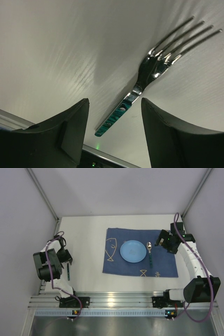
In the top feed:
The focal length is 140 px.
**Question:** Depth reading at the fork at pixel x=150, y=70? Reply in plain English.
**Answer:** Looks like 12.4 cm.

**Question:** Give the lateral move that would center the gripper on the fork at pixel x=150, y=70. Reply in plain English.
**Answer:** Best guess: 3.3 cm right.

